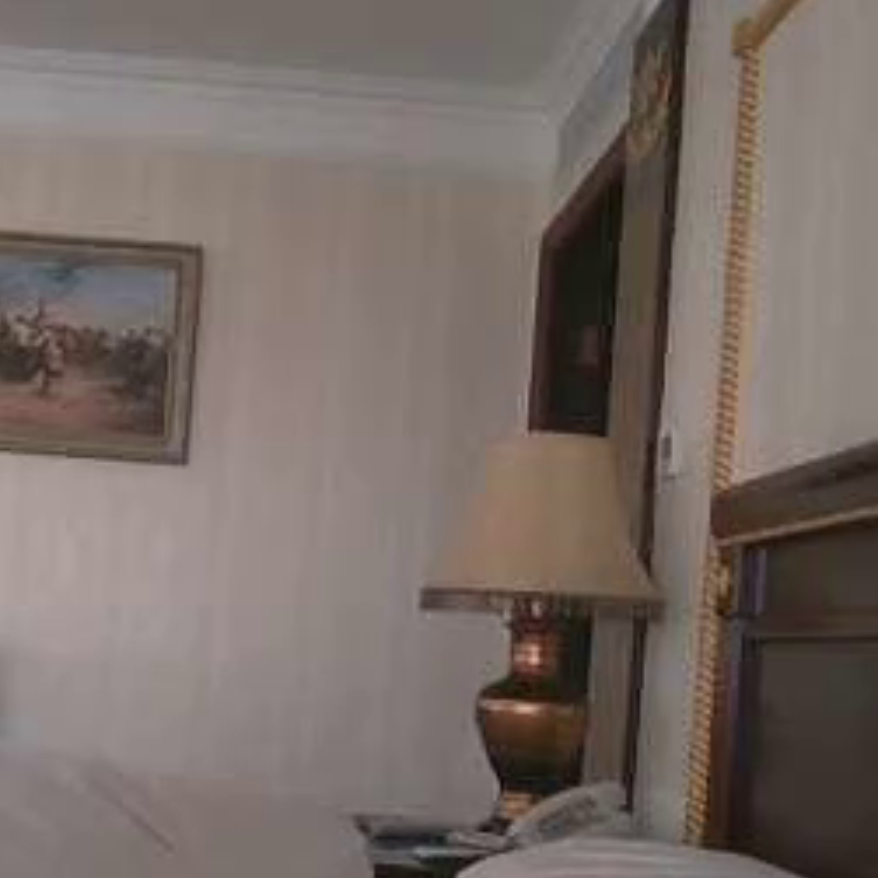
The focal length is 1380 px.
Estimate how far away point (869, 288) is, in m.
1.730
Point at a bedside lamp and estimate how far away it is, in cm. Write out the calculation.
Position in the image: (536, 554)
Edge pixels: (491, 448), (585, 737)
Apparent size = sqrt((585 - 491)^2 + (737 - 448)^2) = 304 px
Physical size ≈ 55.0 cm
Distance = focal length * physical size / apparent size = 1380 * 55.0 / 304 = 249.7 cm
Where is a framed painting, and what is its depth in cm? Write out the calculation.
Position in the image: (47, 344)
Edge pixels: (42, 450), (57, 241)
Apparent size = sqrt((57 - 42)^2 + (450 - 241)^2) = 210 px
Physical size ≈ 57.8 cm
Distance = focal length * physical size / apparent size = 1380 * 57.8 / 210 = 379.8 cm
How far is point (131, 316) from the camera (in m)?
3.759
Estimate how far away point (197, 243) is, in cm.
377.3
